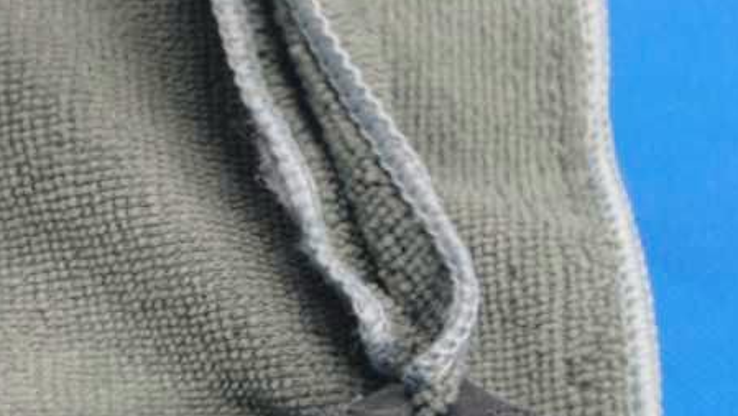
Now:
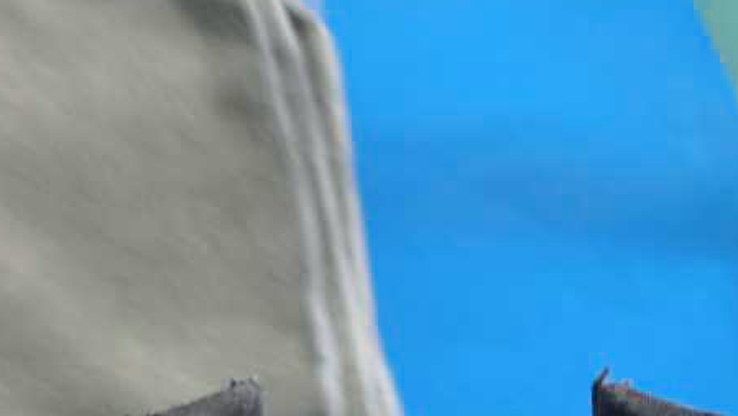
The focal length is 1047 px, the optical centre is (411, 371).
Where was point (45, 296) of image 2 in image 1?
out of view
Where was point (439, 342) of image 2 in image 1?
[692, 92]
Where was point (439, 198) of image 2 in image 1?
out of view
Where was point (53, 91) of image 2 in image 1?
out of view
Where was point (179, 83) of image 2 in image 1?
out of view
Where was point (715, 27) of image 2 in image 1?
out of view
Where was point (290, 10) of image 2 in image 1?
out of view
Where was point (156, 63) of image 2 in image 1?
out of view
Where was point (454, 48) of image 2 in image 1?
out of view
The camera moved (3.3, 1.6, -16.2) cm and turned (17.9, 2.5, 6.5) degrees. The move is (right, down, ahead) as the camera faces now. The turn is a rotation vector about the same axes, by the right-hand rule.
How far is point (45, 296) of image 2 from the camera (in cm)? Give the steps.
Match in image 1: out of view, so can't triangulate
Depth by eye ≈ 33.8 cm
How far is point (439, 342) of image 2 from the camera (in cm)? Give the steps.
Match in image 1: (692, 92)
Lens distortion: small
Without the rotation = (692, 92) rotated by (-17.9, -2.5, -6.5) degrees = (620, 400)
Disparity in x = 620 − 439 = 181 px
Pixels from centre = 620 − 411 = 209 px
Depth = (focal length × move right − pixels from centre × move ahead) / disparity = (1047 × 3.3 − 209 × (-16.2)) / 181 = (3455.1 − (-3385.8)) / 181 = 6840.9 / 181 = 37.8 cm
